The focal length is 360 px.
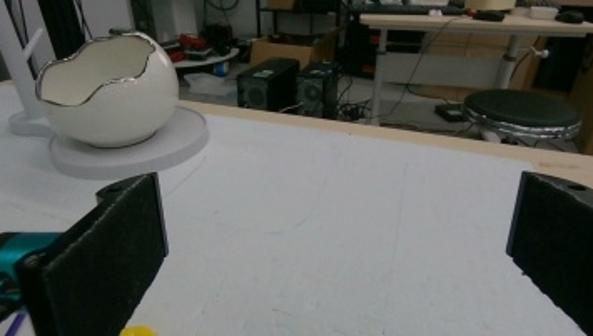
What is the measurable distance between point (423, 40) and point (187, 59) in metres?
1.700

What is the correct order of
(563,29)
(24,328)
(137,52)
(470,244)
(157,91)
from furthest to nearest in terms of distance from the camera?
(563,29), (137,52), (157,91), (470,244), (24,328)

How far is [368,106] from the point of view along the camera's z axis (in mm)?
2131

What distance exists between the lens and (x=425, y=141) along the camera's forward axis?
1.390 feet

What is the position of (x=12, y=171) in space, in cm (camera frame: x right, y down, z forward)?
(-28.5, 0.3, 36.3)

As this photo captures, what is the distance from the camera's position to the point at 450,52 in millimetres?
1995

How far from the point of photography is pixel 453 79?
6.232ft

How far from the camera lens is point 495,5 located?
1.358m

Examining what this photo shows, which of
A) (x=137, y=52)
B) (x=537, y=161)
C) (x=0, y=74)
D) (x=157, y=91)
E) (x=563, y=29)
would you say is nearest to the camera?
(x=157, y=91)

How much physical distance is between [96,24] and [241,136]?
5.859 feet

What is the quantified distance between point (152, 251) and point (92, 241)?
0.88 inches

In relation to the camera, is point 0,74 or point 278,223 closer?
point 278,223

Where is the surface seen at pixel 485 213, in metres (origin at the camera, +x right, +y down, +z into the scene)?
(0.159, 0.038, 0.304)

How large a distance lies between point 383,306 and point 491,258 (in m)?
0.096

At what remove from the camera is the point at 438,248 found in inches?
10.50

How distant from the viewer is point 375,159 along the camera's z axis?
1.258 feet

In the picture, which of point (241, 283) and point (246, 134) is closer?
point (241, 283)

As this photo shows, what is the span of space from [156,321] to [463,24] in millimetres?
1349

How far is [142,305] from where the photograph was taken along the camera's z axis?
0.722 ft

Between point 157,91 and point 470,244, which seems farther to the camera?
point 157,91

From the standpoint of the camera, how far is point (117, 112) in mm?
335

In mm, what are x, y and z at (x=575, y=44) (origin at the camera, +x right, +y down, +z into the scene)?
(1502, -666, 1941)

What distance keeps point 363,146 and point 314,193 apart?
10.9 centimetres
